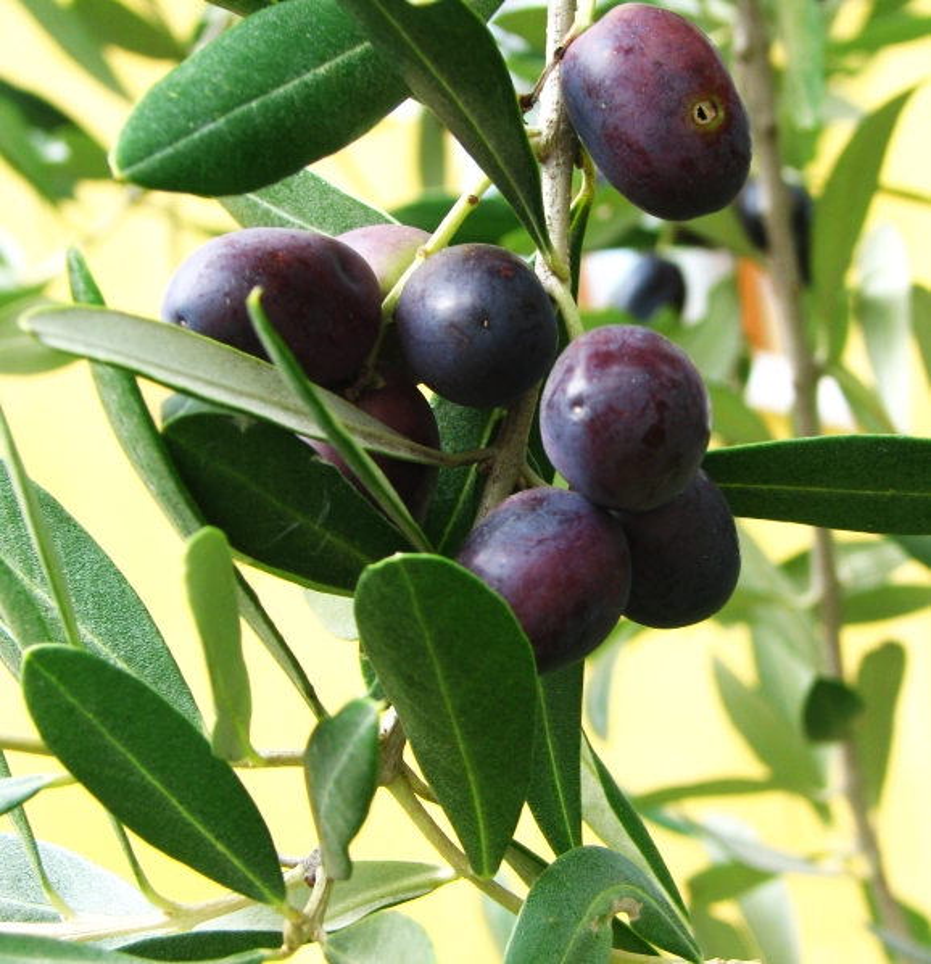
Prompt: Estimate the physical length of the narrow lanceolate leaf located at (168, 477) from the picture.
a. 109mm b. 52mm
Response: b

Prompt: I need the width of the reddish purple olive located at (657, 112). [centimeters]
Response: 1.7cm

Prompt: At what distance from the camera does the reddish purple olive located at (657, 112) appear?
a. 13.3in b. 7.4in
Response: b

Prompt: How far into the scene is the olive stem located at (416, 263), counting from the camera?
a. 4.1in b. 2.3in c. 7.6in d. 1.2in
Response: c

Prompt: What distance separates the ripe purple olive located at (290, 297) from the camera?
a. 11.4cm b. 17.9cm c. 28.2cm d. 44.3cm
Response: b

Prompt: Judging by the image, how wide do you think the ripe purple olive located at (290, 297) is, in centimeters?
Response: 1.3cm

